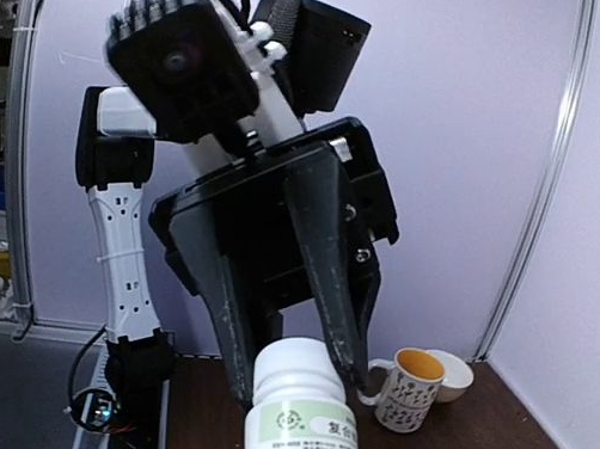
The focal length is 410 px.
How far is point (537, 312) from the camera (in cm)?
78.2
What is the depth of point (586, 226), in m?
0.667
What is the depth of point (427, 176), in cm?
70.8
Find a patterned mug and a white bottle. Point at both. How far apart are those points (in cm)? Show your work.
Patterned mug: pixel (404, 399), depth ≈ 59.1 cm
White bottle: pixel (300, 440), depth ≈ 8.5 cm
Difference across the image ≈ 22.4 cm
Depth difference = 59.1 − 8.5 = 50.6 cm
Straight-line distance = √(difference across the image² + depth difference²) = √(22.4² + 50.6²) = 55.3 cm
